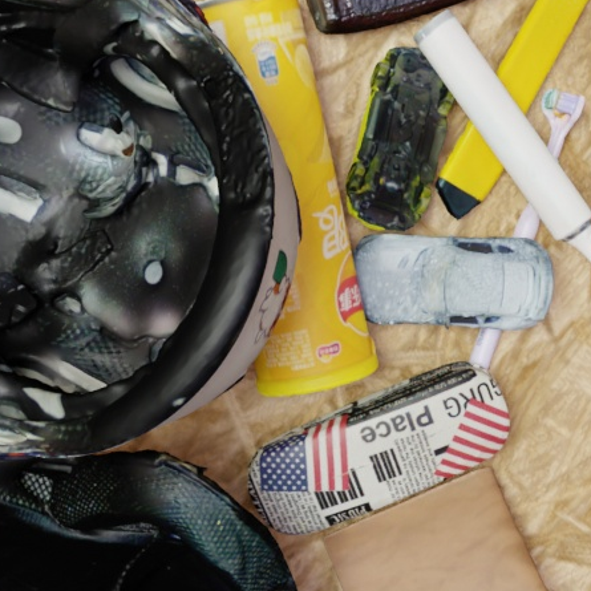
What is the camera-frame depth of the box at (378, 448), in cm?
73.2
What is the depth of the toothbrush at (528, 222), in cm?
72.9
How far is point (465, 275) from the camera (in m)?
0.69
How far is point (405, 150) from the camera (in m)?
0.68
